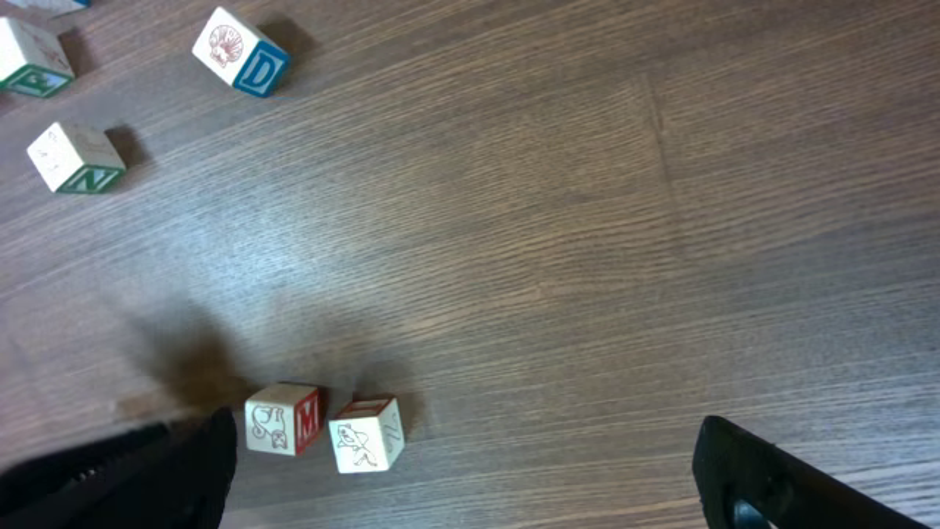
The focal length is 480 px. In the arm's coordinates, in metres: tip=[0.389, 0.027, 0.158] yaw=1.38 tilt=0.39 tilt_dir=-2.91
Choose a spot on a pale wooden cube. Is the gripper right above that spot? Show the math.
Pale wooden cube: at (240, 53)
Spot straight below the gripper: (518, 303)
Offset right in the image ≈ -0.146 m
Offset up in the image ≈ 0.133 m
Image right, in the arm's axes = (cos(yaw), sin(yaw)) = (cos(1.38), sin(1.38)) = (0.190, 0.982)
Image up, in the arm's axes = (-sin(yaw), cos(yaw)) = (-0.982, 0.190)
Move = offset right * image right + offset up * image up = -0.146 * (0.190, 0.982) + 0.133 * (-0.982, 0.190) = (-0.158, -0.118) m
New position = tip + move = (0.389, 0.027) + (-0.158, -0.118) = (0.231, -0.091) m
Length of the move = sqrt((-0.158)^2 + (-0.118)^2) = 0.197 m
Lined up (within 0.02 m)? 0.197 >= 0.02, so no
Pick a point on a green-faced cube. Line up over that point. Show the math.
Green-faced cube: at (77, 160)
Spot straight below the gripper: (518, 303)
Offset right in the image ≈ -0.256 m
Offset up in the image ≈ 0.080 m
Image right, in the arm's axes = (cos(yaw), sin(yaw)) = (cos(1.38), sin(1.38)) = (0.190, 0.982)
Image up, in the arm's axes = (-sin(yaw), cos(yaw)) = (-0.982, 0.190)
Move = offset right * image right + offset up * image up = -0.256 * (0.190, 0.982) + 0.080 * (-0.982, 0.190) = (-0.127, -0.236) m
New position = tip + move = (0.389, 0.027) + (-0.127, -0.236) = (0.262, -0.209) m
Length of the move = sqrt((-0.127)^2 + (-0.236)^2) = 0.268 m
Lined up to begin with (within 0.02 m)? 0.268 >= 0.02, so no
